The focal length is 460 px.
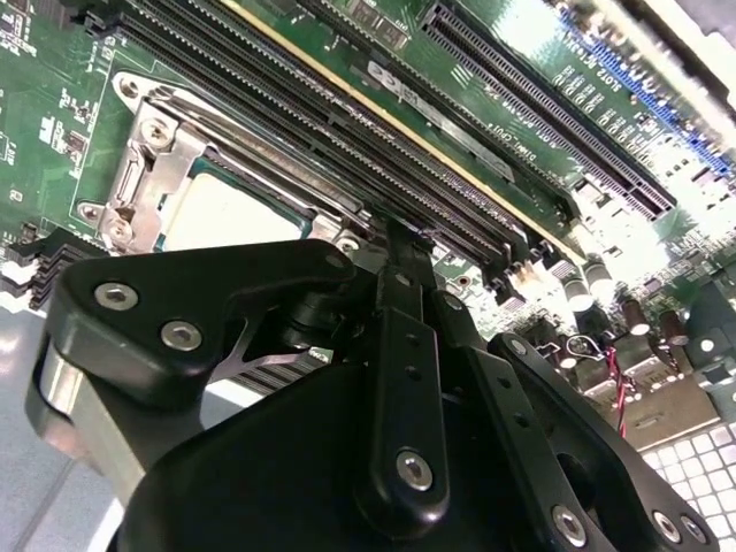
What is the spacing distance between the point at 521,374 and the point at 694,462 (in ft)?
0.308

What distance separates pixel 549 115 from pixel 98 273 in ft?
0.355

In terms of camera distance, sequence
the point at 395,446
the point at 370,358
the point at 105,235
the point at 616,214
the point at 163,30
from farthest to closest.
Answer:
1. the point at 105,235
2. the point at 616,214
3. the point at 163,30
4. the point at 370,358
5. the point at 395,446

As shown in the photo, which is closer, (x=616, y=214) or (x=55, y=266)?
(x=616, y=214)

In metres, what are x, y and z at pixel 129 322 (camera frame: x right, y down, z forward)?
(-0.036, 0.007, 0.068)

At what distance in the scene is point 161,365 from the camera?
66 millimetres

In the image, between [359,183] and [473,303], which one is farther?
[473,303]

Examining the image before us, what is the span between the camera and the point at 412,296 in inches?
4.65

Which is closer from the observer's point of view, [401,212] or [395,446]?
[395,446]

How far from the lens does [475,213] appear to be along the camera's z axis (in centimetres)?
14.4

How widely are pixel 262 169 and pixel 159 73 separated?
39mm

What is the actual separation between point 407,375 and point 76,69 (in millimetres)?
131

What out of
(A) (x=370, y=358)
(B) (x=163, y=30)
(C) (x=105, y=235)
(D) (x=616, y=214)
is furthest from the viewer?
(C) (x=105, y=235)

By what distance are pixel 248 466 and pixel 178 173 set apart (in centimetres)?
11.0

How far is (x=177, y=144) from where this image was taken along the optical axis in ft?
0.450

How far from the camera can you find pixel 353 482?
0.064 m

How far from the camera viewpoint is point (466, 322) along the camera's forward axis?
0.121 metres

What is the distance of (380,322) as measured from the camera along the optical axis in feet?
0.310

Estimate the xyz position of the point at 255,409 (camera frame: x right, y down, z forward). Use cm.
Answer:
(-1.7, 2.1, 7.0)

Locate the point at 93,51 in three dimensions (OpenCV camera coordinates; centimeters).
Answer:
(-7.8, -6.3, 12.8)

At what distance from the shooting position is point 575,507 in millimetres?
69

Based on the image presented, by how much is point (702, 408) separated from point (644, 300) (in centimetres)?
4.1

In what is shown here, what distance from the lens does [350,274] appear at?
4.45 inches
